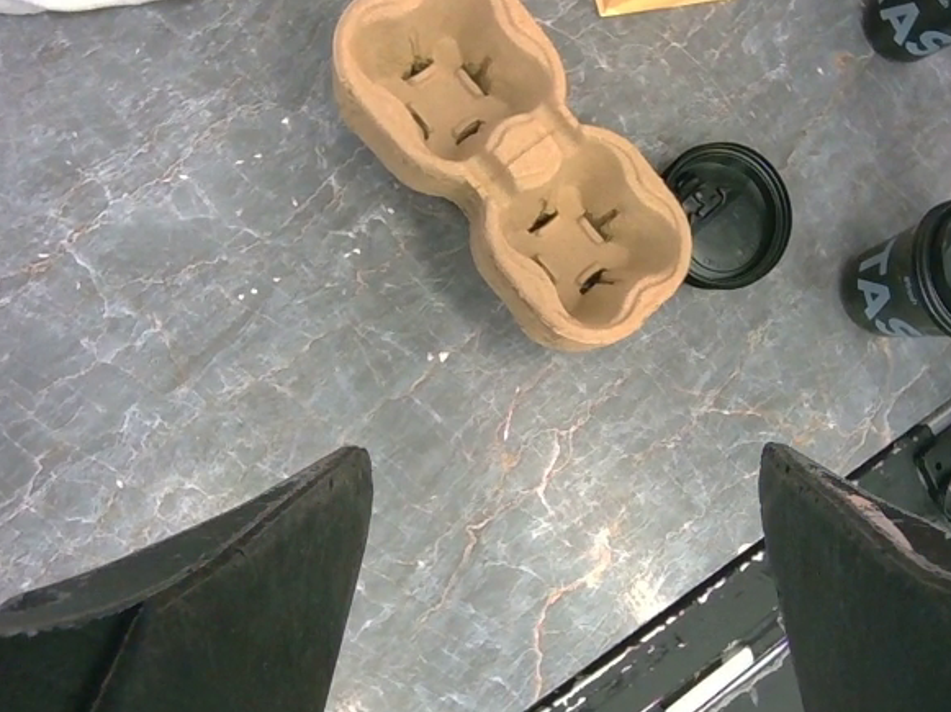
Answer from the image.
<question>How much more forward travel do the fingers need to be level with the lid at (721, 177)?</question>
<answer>Approximately 12.0 in.</answer>
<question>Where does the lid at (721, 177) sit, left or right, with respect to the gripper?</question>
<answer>Right.</answer>
